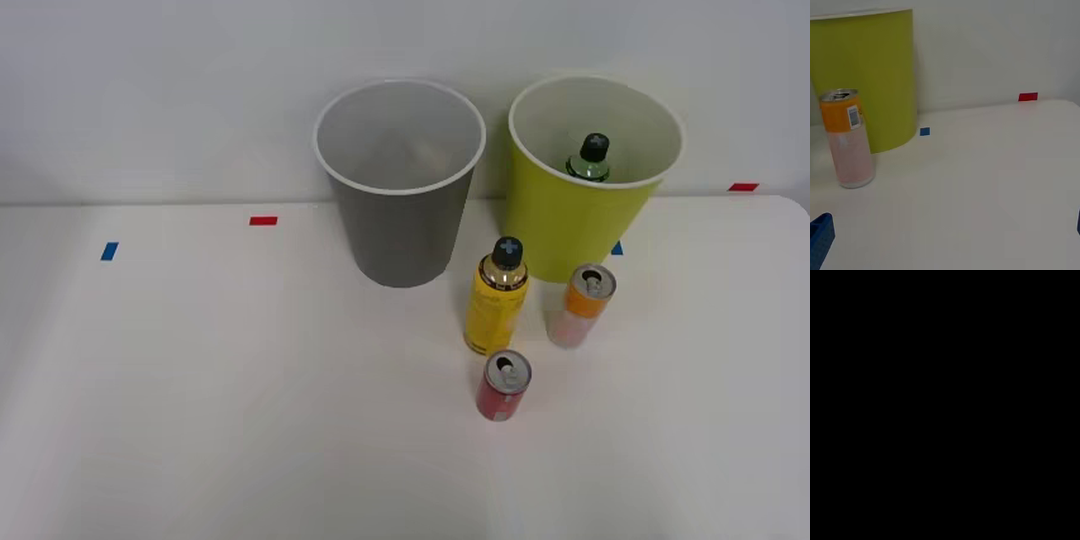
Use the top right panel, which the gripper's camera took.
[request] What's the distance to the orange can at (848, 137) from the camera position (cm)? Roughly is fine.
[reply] Roughly 44 cm.
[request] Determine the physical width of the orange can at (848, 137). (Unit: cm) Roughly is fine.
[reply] Roughly 5 cm.
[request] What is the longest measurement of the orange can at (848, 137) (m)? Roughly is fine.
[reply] Roughly 0.14 m.
